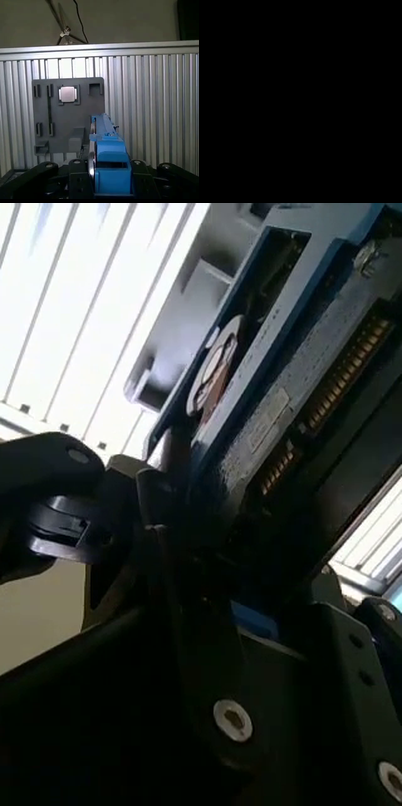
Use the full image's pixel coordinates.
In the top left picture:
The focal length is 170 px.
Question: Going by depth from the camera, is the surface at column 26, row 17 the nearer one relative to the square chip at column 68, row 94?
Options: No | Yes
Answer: No

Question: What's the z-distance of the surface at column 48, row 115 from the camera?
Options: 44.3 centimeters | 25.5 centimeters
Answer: 44.3 centimeters

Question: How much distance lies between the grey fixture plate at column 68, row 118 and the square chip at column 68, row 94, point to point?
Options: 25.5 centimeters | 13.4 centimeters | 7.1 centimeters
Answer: 7.1 centimeters

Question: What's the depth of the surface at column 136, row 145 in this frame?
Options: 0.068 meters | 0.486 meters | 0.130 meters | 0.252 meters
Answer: 0.486 meters

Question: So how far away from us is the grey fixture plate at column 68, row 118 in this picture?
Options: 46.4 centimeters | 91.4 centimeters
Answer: 46.4 centimeters

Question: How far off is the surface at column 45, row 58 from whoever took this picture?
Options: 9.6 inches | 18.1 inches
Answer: 18.1 inches

